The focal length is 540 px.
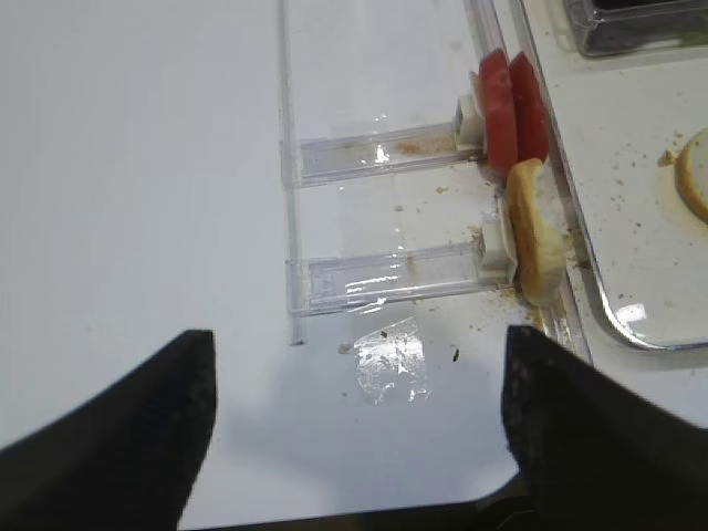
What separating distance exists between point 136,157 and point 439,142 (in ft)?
0.80

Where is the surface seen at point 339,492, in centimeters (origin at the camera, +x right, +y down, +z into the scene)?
(-1.0, 15.0, 32.4)

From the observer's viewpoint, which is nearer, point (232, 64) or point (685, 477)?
point (685, 477)

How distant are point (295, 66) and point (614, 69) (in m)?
0.25

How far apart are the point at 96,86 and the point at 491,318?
1.275ft

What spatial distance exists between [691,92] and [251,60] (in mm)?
349

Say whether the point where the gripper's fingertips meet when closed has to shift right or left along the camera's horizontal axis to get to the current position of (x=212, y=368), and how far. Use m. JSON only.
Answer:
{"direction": "left", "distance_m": 0.033}

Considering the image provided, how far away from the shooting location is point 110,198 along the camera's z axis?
16.98 inches

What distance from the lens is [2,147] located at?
0.47m

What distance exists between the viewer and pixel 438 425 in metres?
0.33

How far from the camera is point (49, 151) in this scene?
45.9 centimetres

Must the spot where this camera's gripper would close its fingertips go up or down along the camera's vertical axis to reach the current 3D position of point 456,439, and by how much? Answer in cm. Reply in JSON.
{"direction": "down", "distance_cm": 9.2}

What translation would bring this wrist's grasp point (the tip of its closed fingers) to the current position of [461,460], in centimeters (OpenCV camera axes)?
(6.2, 10.3, 20.2)

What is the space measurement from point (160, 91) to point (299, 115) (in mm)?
128

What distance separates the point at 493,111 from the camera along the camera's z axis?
340 mm

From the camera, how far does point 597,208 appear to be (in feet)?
1.23

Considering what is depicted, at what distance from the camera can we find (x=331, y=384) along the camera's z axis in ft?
1.15

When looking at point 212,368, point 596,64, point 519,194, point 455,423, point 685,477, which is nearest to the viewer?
point 685,477

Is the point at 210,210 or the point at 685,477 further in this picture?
the point at 210,210

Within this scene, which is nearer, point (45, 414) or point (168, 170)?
point (45, 414)

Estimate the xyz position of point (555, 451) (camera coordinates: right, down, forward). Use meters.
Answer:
(0.034, 0.036, 0.094)

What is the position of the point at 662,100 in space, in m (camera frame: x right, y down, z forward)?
(0.226, -0.103, 0.404)

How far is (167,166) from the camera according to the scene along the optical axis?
17.23 inches

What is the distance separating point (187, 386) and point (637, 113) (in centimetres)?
40.1

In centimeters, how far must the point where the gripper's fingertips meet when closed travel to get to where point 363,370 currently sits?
23.7

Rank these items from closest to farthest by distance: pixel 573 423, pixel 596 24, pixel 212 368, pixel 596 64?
pixel 573 423 → pixel 212 368 → pixel 596 24 → pixel 596 64

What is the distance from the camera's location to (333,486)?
1.070 feet
